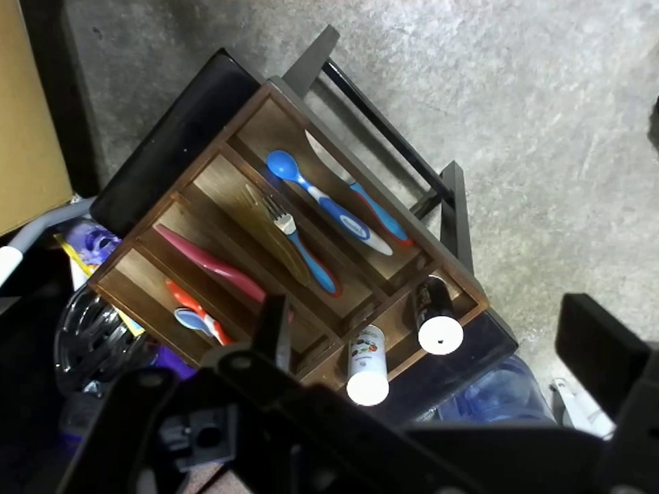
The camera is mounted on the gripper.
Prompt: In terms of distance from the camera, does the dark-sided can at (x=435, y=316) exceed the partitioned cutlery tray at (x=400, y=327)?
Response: no

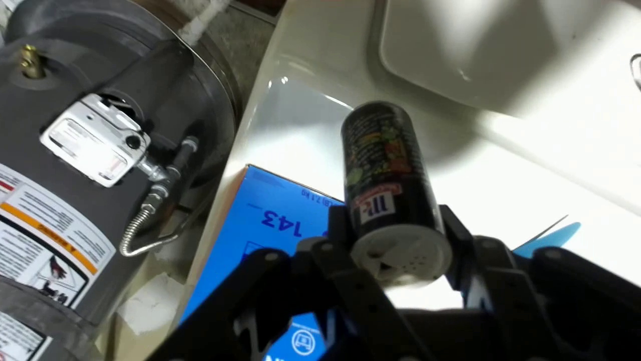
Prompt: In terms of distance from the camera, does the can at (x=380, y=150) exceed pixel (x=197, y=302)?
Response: no

